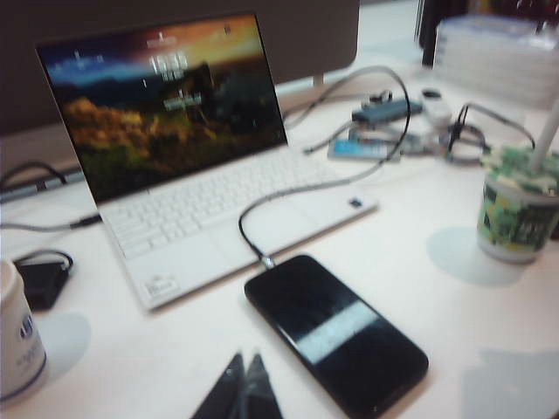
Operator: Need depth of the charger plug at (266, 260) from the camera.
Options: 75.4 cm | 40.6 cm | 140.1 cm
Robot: 40.6 cm
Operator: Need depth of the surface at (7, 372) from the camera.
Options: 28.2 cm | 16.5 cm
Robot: 28.2 cm
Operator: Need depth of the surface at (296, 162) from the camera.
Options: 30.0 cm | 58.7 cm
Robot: 58.7 cm
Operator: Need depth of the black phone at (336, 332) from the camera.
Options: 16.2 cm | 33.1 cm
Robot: 33.1 cm
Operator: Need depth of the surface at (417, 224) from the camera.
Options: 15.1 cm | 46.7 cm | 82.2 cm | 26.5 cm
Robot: 46.7 cm
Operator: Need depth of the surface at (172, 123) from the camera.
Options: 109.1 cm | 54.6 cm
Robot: 54.6 cm
